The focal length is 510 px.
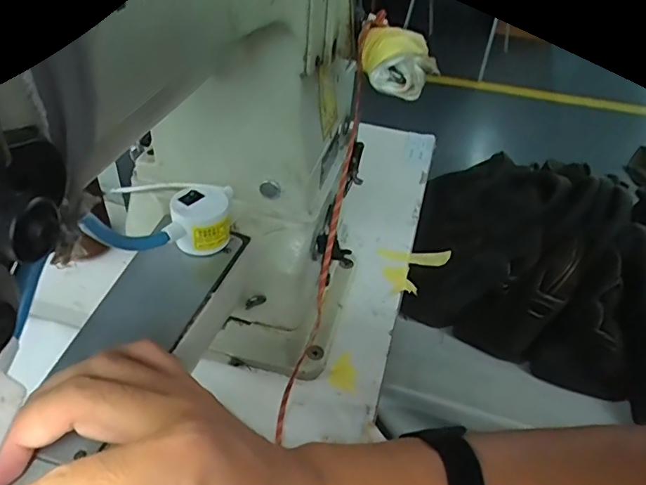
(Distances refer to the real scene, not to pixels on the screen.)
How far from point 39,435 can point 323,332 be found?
0.28 metres

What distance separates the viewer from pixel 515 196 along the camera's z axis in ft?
2.42

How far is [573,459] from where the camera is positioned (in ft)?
1.00

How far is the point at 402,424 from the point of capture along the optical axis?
70.3 cm

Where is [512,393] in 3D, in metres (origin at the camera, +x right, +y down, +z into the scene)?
(0.256, 0.205, 0.688)

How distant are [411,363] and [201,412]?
0.49 meters

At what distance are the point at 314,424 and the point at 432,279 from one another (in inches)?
13.11

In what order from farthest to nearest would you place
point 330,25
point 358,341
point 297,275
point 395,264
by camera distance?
point 395,264
point 358,341
point 297,275
point 330,25

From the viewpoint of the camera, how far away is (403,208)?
634 millimetres

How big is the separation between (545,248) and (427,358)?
8.26 inches

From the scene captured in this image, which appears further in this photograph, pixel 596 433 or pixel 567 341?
pixel 567 341

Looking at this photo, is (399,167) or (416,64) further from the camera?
(399,167)

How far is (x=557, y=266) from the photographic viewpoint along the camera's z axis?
0.61 metres

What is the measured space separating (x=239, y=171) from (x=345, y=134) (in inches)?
4.33

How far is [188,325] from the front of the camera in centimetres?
29.3

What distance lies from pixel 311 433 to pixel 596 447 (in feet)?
0.63

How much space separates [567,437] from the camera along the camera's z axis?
31.9 centimetres

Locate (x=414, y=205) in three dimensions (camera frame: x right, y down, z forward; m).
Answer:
(0.115, -0.046, 0.635)

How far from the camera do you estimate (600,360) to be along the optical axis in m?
0.60

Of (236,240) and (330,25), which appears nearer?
(330,25)

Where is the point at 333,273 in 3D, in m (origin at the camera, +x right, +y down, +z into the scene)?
(0.011, 0.031, 0.518)

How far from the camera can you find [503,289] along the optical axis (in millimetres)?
616

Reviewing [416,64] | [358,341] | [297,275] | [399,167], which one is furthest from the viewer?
[399,167]
